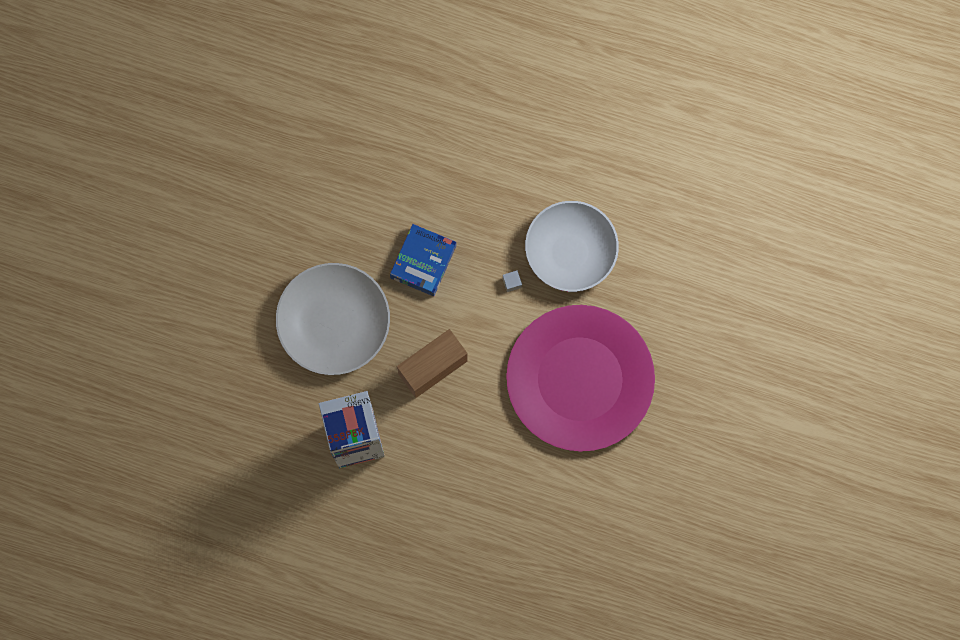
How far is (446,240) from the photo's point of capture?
2.639m

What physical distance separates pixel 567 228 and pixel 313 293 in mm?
392

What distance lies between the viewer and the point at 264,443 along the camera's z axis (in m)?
2.603

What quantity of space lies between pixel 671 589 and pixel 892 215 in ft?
2.157

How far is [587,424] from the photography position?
2.609 m

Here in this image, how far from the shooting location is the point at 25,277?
264.8 cm

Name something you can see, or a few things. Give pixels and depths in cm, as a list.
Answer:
- cube [512,281]: 263.3 cm

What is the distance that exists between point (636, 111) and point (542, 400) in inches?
18.51

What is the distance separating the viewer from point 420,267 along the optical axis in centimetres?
263.0

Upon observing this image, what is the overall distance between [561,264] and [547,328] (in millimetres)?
102

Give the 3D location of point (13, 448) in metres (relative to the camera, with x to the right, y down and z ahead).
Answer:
(-0.681, 0.188, 2.597)

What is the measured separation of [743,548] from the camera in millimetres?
2582

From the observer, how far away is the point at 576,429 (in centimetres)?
260.4

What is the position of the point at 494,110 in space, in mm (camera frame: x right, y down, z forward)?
(22, -319, 2709)

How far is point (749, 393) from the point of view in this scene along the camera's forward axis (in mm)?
2628
